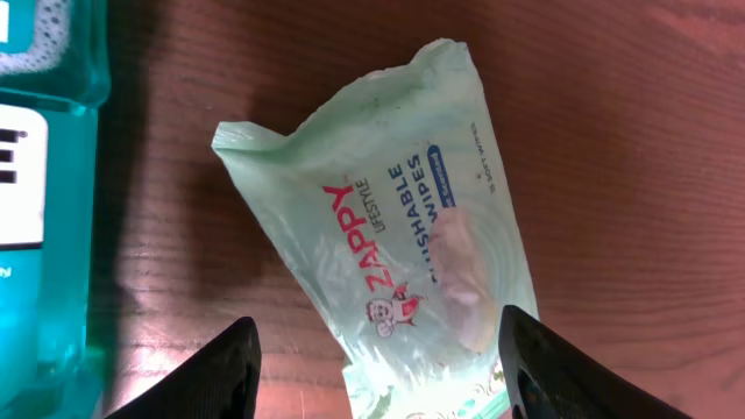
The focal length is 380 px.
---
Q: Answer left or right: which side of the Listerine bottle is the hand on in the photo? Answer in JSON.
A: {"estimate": "right"}
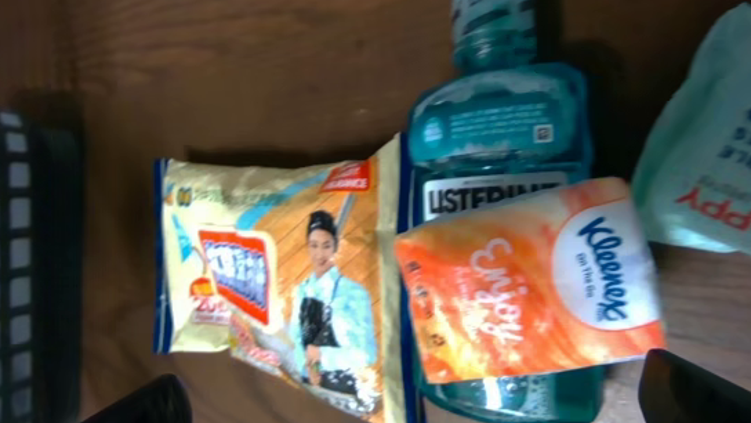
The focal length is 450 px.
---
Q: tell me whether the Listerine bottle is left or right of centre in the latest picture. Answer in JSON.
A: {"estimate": "right"}
